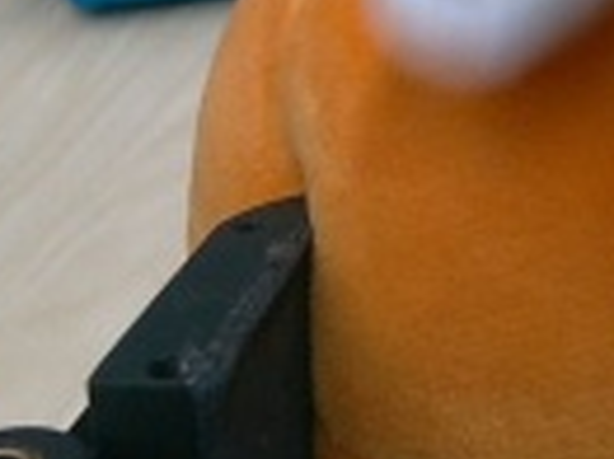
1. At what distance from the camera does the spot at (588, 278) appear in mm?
About 78 mm
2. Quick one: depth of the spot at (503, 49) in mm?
About 80 mm
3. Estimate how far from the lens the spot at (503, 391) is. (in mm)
About 80 mm
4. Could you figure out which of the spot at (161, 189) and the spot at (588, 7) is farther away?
The spot at (161, 189)
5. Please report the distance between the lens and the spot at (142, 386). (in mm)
About 72 mm
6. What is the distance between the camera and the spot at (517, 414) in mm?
About 79 mm
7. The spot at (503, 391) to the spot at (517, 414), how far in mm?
About 2 mm
